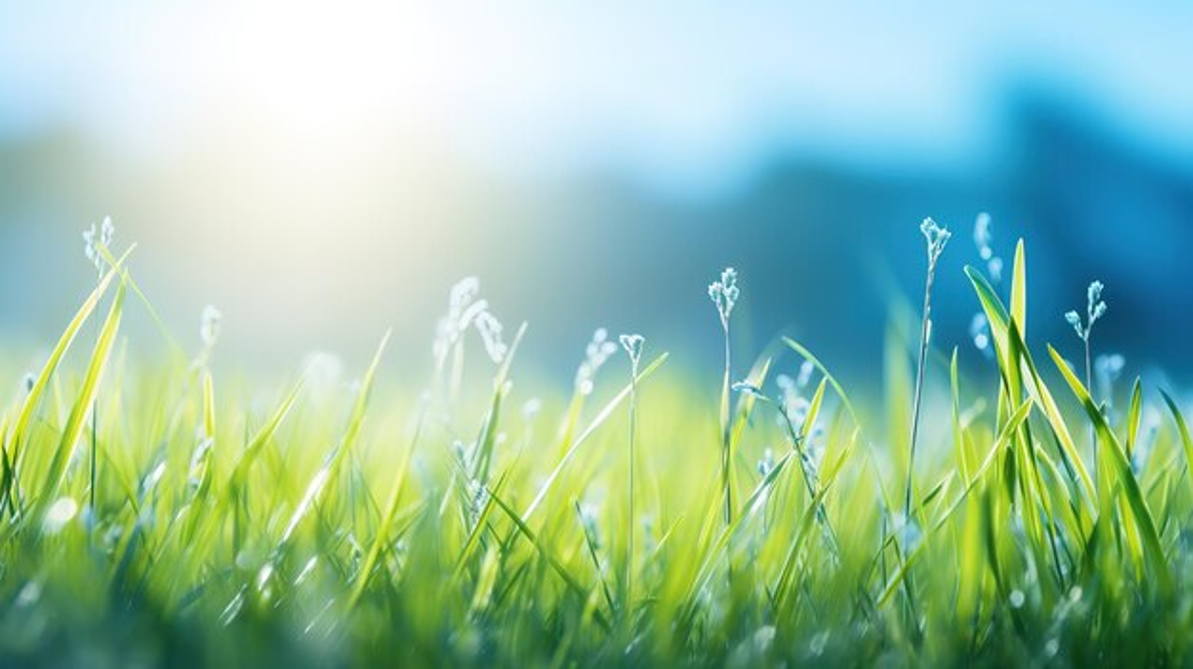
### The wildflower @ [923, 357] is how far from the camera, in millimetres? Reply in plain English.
I'd say 566 mm.

